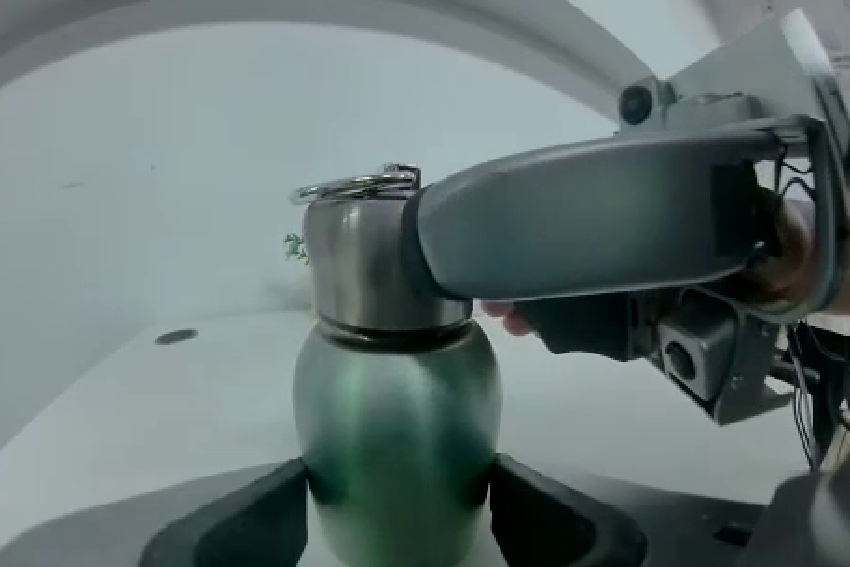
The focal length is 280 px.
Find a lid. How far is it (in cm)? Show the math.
Location: (366, 291)
Edge pixels: (359, 176), (399, 331)
Apparent span = sqrt((399 - 359)**2 + (331 - 176)**2) = 160 px
Real span ~ 3.7 cm
Distance from the camera = focal length * real span / apparent span = 280 * 3.7 / 160 = 6.5 cm
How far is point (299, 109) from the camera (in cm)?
42.1
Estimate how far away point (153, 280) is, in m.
0.416
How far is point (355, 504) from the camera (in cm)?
7.4
